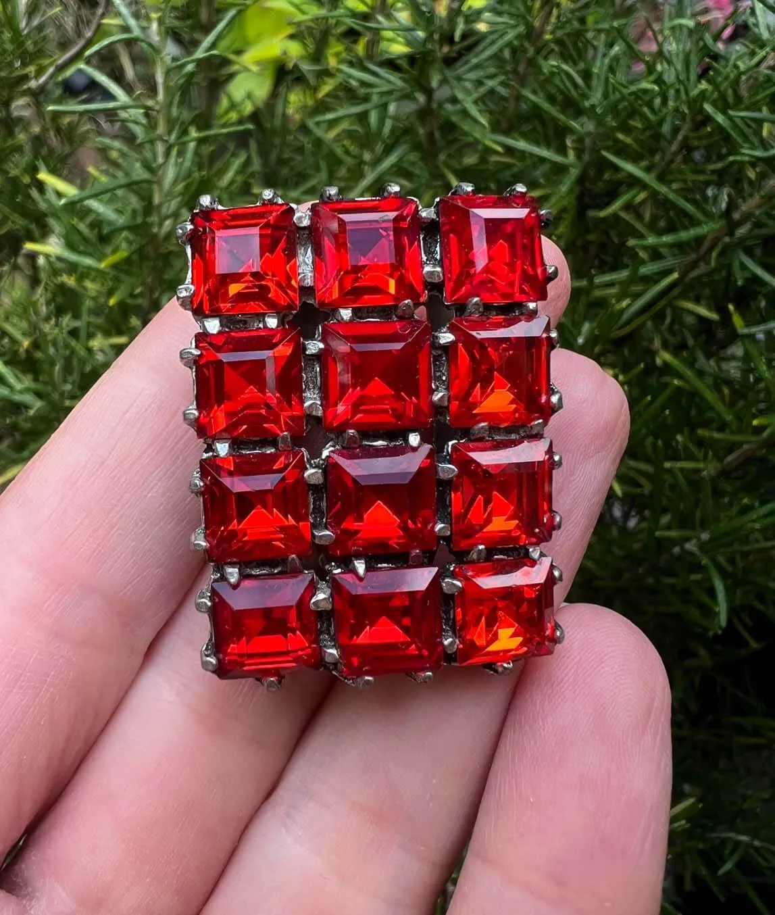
Based on the photo, the length of the tarnished silver setting located at (x=359, y=438) is estimated at 47 mm.
Side to side, the width of the tarnished silver setting located at (x=359, y=438) is about 33 mm.
A grasp on the emerald-cut red stone located at (x=377, y=375) requires a jaw opening of about 11 mm.
The camera depth at the tarnished silver setting located at (x=359, y=438) is 122 mm.
A grasp on the grid of red stones located at (x=372, y=406) requires a jaw opening of about 32 mm.
